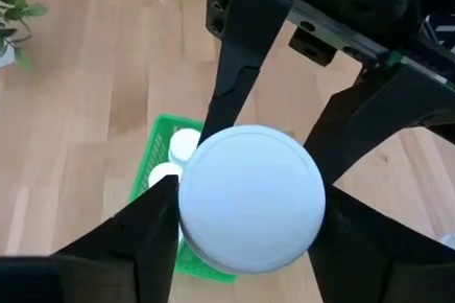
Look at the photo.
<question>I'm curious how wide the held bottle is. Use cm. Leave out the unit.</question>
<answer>3.7</answer>
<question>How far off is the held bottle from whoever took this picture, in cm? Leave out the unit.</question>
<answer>7.9</answer>
